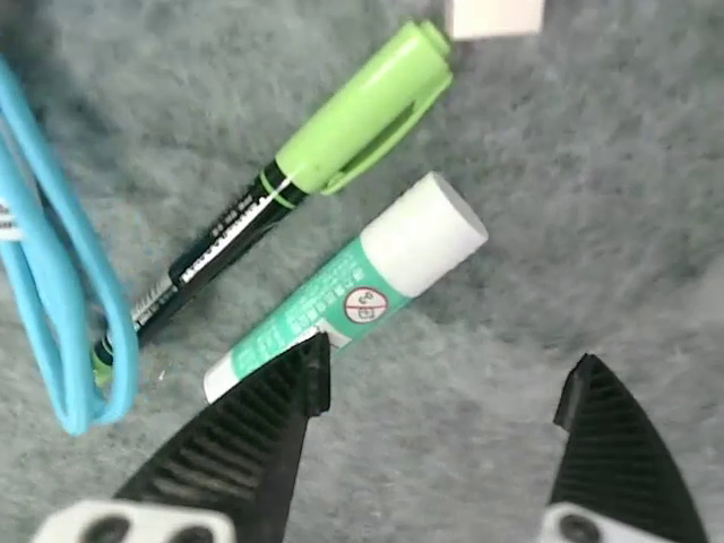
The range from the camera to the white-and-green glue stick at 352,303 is 117 millimetres.
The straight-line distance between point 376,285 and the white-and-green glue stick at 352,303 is 7 millimetres.
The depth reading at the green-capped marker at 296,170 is 111 millimetres.
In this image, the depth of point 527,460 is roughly 163 millimetres.
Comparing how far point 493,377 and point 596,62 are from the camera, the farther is point 493,377.
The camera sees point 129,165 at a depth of 123 millimetres.
